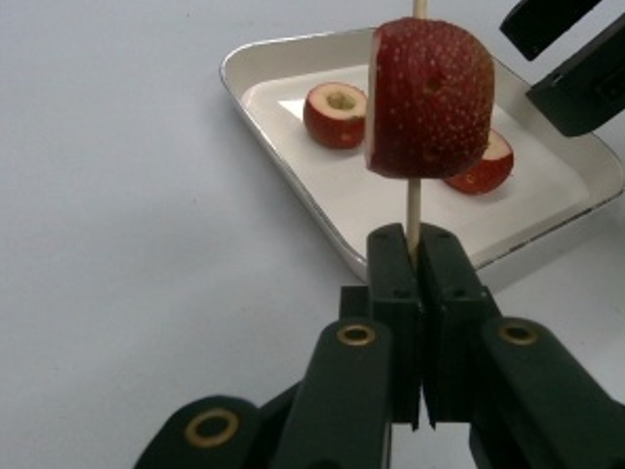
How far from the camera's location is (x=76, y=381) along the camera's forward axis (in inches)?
5.01

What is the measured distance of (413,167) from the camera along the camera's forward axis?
3.18 inches

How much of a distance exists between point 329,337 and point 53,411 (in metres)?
0.091

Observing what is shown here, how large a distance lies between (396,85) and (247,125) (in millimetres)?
122

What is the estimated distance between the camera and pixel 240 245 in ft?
0.537

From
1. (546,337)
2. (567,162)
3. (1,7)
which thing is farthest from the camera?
(1,7)

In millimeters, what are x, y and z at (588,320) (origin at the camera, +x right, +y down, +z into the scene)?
(103, 32, 159)

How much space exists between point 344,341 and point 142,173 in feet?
0.453

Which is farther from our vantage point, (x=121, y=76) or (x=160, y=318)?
(x=121, y=76)

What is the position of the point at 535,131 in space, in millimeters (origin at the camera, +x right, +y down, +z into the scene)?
(117, -54, 228)

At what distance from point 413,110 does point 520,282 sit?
118 mm

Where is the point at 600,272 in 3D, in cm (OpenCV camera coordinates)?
(11.9, 1.6, 17.6)

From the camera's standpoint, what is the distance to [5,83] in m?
0.205

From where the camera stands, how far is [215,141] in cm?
19.7

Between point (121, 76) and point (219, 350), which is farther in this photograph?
point (121, 76)

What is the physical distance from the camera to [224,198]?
0.177 m

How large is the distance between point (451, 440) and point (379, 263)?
0.072 m

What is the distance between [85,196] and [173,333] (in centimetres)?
6.5

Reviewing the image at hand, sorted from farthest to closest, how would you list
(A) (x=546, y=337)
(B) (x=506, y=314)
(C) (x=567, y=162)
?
(C) (x=567, y=162)
(B) (x=506, y=314)
(A) (x=546, y=337)

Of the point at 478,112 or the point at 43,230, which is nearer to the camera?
the point at 478,112

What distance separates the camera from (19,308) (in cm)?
13.9

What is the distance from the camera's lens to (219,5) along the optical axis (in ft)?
0.908

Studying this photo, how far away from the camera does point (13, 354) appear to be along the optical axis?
0.130m
